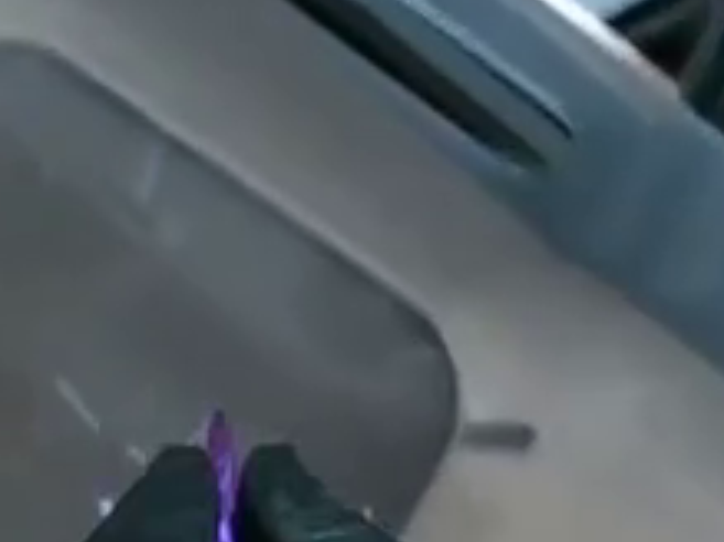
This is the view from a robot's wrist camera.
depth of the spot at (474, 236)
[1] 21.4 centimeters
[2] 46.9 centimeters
1

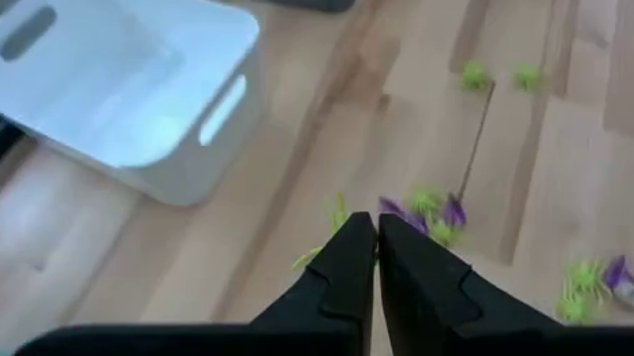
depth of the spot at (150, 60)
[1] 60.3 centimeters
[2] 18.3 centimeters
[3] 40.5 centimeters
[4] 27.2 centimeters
3

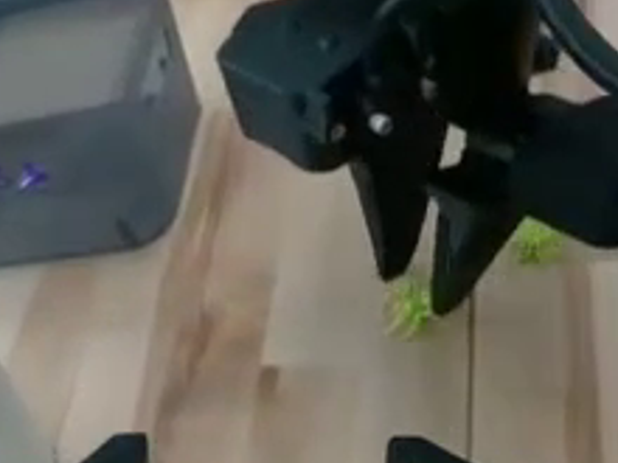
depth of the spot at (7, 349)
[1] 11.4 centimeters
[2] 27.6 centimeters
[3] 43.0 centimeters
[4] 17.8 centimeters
3

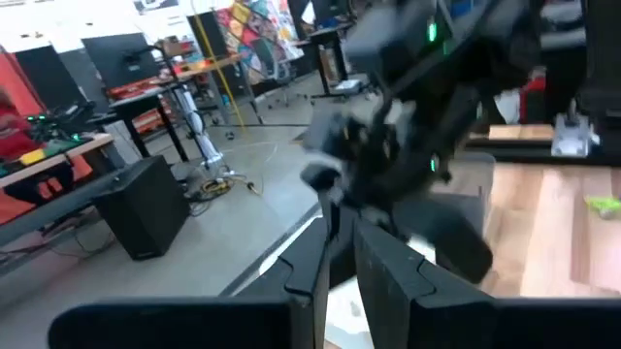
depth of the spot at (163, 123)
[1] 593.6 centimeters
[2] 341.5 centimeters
2

